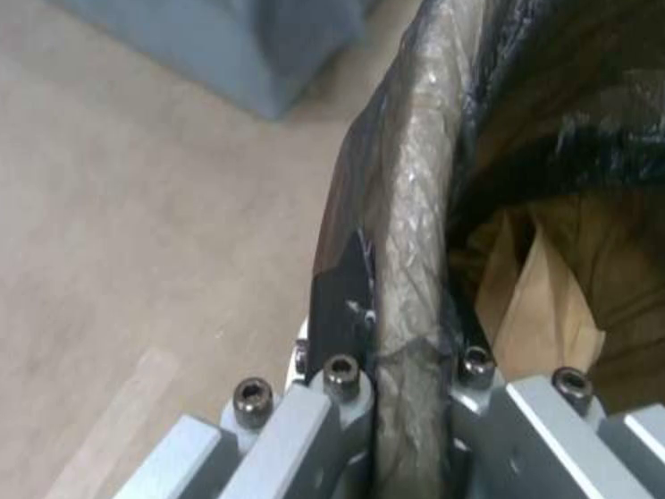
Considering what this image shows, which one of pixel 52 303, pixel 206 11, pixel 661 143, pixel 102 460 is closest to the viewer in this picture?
pixel 661 143

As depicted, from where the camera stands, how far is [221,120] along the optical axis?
0.740 meters

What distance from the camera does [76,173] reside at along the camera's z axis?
2.194 ft

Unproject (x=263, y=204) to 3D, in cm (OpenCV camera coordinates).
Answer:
(-10.4, -5.0, 65.7)

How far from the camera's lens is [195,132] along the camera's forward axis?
0.724 m

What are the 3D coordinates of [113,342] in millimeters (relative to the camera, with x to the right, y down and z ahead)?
(-276, 89, 536)

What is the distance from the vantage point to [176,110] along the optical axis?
74.8 centimetres

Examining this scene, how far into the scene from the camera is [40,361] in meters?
0.520

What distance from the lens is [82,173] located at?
0.669m

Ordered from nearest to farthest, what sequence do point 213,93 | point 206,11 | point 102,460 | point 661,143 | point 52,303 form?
point 661,143, point 102,460, point 52,303, point 206,11, point 213,93

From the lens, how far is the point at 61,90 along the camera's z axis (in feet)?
2.495

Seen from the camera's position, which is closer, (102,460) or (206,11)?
(102,460)

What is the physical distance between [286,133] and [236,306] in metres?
0.260

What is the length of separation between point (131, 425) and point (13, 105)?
20.90 inches

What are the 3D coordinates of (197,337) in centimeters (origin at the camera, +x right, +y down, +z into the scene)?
(-17.2, 8.5, 54.6)

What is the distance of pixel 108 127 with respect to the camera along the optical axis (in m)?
0.721

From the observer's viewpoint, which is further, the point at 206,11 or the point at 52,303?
the point at 206,11

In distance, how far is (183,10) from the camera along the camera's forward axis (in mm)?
674

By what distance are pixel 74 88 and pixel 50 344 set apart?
0.399m

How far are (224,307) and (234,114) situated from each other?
0.291 meters

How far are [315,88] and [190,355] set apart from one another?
0.429m

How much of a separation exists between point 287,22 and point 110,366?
397mm

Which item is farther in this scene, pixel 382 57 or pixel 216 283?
pixel 382 57
